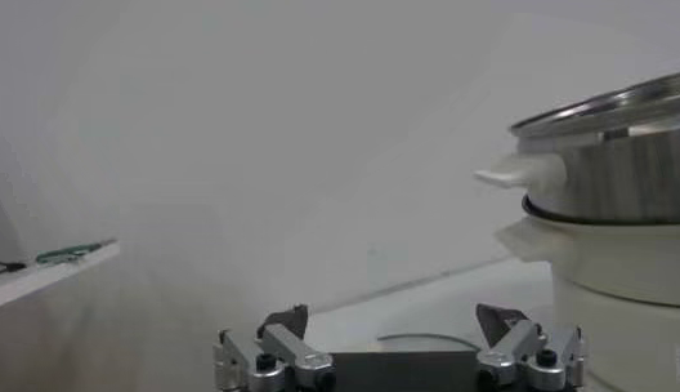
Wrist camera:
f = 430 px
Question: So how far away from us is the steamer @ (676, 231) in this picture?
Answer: 22.8 cm

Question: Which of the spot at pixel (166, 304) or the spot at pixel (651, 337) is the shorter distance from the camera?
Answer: The spot at pixel (651, 337)

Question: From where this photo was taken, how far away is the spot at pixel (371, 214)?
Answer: 67.8 cm

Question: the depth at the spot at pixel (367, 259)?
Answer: 68.7 cm

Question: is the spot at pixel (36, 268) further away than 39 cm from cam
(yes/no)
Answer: Yes

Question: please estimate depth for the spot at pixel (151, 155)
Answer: 69.7 cm

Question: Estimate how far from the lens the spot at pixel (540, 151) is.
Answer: 30.3 cm

